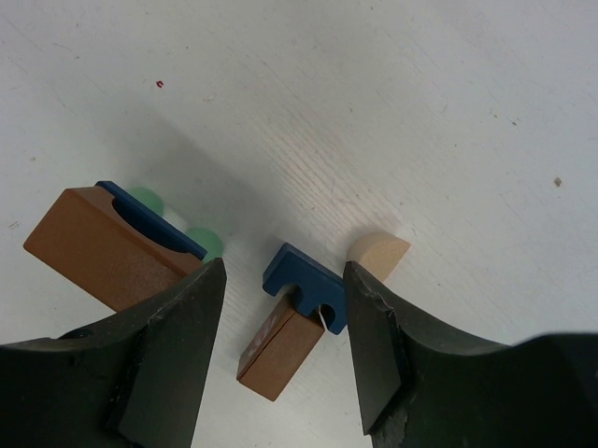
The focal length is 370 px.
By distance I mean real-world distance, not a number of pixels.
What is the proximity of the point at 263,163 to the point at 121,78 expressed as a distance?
0.104m

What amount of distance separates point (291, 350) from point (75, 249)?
0.143 metres

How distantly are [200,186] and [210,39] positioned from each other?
9.3cm

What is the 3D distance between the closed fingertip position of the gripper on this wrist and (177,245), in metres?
0.058

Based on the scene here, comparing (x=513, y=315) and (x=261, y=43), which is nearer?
(x=261, y=43)

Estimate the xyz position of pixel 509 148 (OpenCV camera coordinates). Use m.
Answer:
(0.150, -0.058, 0.259)

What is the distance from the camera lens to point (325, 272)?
235 mm

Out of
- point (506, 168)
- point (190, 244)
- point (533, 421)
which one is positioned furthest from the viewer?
point (506, 168)

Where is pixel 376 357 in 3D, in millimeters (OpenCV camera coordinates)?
(19, 31, 90)

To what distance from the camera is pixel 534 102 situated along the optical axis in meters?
0.256

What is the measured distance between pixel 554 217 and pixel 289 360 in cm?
22.1

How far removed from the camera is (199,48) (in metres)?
0.230

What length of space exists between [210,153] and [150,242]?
0.108 meters

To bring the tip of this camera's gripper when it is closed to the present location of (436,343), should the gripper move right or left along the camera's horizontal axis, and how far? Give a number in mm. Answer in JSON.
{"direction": "right", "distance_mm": 32}

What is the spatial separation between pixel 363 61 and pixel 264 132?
3.15 inches

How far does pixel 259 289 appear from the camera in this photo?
0.257 m

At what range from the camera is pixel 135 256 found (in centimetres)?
14.2

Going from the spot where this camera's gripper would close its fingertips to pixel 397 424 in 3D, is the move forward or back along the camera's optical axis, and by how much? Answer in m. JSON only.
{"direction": "back", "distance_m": 0.075}

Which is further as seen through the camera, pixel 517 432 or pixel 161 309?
pixel 161 309

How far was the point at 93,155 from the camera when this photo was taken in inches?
9.19

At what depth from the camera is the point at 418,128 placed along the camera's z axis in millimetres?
251

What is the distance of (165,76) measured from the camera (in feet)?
0.756

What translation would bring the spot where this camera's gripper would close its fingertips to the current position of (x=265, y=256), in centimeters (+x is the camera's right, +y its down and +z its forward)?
(-1.7, 0.2, 10.5)

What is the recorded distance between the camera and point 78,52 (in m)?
0.224

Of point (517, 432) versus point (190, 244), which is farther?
point (190, 244)

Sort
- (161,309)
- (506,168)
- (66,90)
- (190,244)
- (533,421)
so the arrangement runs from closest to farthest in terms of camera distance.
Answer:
(533,421) → (161,309) → (190,244) → (66,90) → (506,168)

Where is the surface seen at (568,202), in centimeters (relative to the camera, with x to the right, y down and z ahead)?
(20.1, -2.0, 27.0)
